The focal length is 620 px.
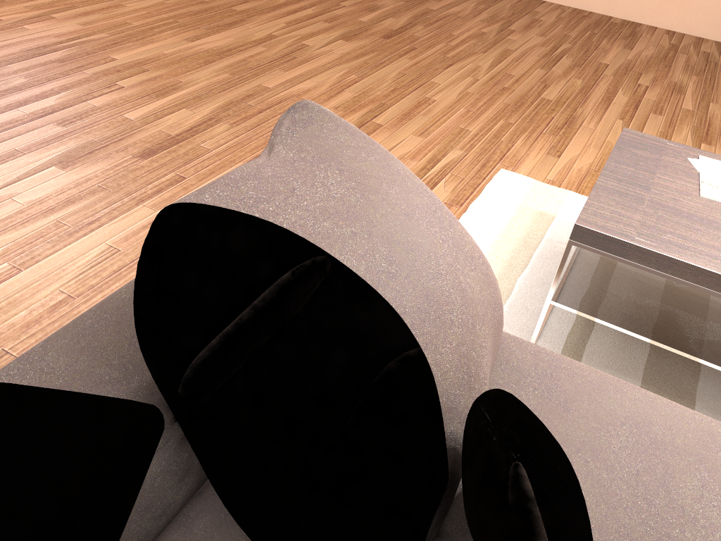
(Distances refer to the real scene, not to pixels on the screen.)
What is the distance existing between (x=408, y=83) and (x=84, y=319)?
3467 mm

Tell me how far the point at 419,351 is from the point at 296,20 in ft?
14.1

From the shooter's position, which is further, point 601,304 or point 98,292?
point 98,292

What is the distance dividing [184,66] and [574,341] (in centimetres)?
293

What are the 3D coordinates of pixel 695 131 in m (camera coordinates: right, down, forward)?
(2.14, -0.89, 3.99)

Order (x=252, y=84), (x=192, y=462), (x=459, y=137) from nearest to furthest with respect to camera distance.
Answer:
(x=192, y=462), (x=459, y=137), (x=252, y=84)

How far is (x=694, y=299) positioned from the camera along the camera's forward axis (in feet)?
6.72

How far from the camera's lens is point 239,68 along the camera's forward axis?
3977 millimetres

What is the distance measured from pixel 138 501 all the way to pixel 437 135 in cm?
294

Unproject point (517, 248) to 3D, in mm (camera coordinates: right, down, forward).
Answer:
(671, -95, 2661)

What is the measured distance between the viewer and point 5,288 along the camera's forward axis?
6.96 ft

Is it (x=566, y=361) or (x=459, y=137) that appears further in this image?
(x=459, y=137)

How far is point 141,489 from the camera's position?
0.87 metres

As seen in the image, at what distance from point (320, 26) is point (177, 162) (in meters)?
2.46

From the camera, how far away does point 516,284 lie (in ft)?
8.04

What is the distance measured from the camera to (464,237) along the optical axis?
1.16m

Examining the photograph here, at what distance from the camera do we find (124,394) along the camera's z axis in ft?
2.87

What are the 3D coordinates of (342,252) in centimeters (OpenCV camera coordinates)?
(-3, -3, 88)

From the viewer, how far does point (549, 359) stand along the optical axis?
1326mm

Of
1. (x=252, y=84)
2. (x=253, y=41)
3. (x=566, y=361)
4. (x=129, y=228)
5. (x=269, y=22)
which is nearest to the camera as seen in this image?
(x=566, y=361)

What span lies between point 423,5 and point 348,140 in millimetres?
5128

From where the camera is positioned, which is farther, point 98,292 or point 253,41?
point 253,41

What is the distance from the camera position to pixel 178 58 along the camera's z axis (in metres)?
4.00
